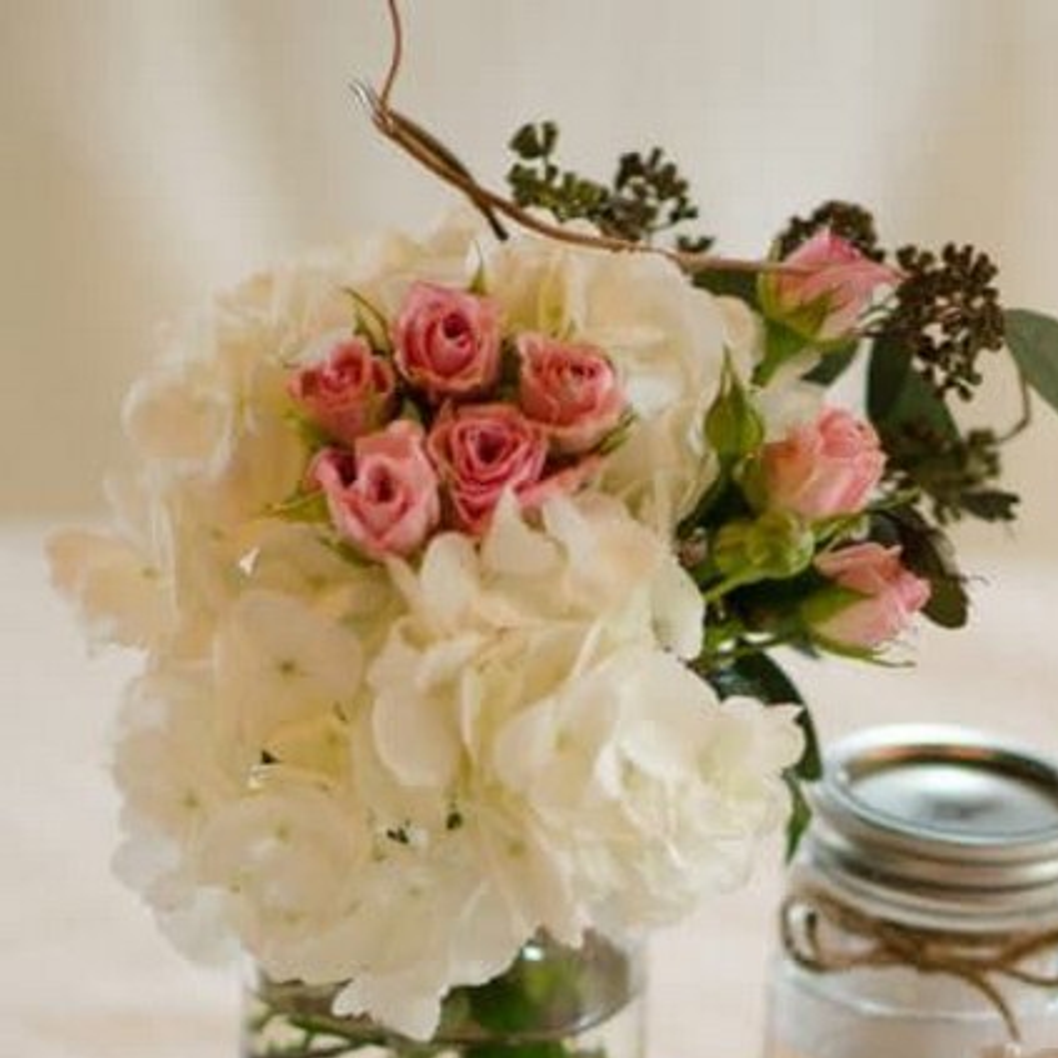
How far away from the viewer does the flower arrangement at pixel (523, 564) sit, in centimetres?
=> 102.9
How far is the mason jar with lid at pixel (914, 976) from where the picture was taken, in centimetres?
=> 119.6
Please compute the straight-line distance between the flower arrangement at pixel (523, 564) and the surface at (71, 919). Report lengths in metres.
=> 0.541
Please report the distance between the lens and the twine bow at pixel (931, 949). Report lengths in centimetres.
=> 118.8
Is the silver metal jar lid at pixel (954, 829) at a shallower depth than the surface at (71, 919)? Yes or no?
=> yes
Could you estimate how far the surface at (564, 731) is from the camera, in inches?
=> 40.6
